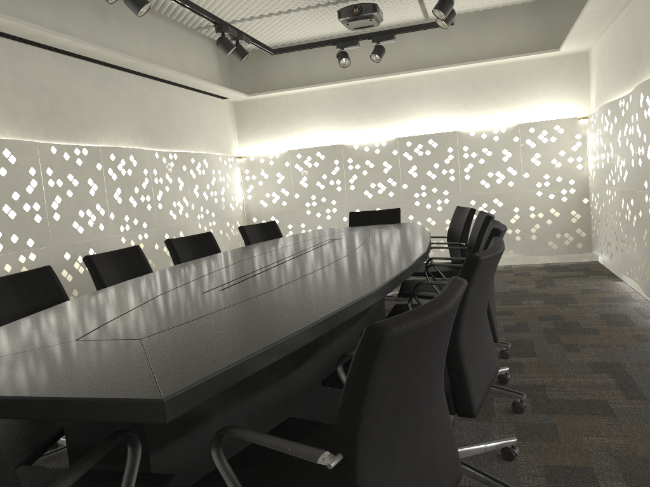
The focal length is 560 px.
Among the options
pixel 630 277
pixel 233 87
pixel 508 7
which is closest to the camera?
pixel 630 277

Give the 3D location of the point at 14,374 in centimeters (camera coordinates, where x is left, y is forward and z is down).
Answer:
(61, 111, 26)

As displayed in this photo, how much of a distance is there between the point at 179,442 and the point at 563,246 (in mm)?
4945

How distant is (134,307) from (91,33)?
317 cm

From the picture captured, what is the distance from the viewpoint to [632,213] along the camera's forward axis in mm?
3794

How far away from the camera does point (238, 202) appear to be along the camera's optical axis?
6.20m

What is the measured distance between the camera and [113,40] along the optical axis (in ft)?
14.3

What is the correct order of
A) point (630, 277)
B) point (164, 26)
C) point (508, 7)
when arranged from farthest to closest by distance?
1. point (508, 7)
2. point (164, 26)
3. point (630, 277)

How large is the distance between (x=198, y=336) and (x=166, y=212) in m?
3.71

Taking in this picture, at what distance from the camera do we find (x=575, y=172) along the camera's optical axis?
212 inches

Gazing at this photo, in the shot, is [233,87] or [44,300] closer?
[44,300]

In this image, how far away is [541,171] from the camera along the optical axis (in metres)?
5.48

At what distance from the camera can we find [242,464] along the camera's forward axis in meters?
1.21

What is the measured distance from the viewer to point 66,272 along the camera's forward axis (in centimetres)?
372

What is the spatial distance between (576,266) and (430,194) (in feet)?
5.13

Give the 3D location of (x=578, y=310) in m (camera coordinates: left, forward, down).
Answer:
(-1.69, 3.75, 0.45)

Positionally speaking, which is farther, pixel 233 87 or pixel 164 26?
pixel 233 87

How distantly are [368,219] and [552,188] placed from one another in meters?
2.15

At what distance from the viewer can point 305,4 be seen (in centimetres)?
469

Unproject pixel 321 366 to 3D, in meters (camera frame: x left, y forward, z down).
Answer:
(0.01, 1.98, 0.43)

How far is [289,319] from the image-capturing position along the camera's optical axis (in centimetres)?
136

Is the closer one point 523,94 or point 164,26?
point 164,26

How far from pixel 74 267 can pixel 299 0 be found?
274 centimetres
